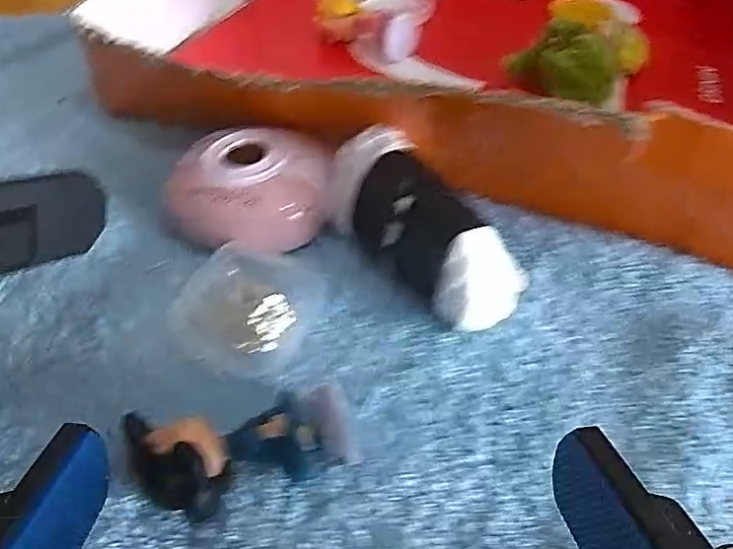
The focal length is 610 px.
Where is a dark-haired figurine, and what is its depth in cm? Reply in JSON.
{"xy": [181, 462], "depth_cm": 12.8}
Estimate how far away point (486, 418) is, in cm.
13.9
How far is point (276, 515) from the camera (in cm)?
12.9
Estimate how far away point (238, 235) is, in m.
0.167
